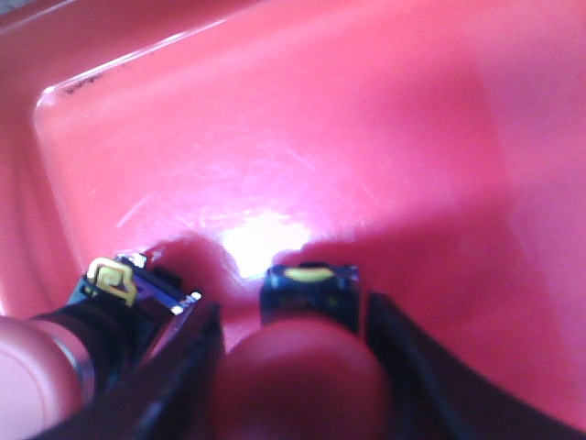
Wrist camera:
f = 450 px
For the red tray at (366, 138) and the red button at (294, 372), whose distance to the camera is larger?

red tray

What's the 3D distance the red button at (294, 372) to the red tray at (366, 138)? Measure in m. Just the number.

0.103

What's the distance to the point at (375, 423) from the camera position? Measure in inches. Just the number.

3.2

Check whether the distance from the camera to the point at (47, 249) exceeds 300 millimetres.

no

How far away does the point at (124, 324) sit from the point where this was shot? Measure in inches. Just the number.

5.2

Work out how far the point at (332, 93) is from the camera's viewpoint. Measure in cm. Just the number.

16.6

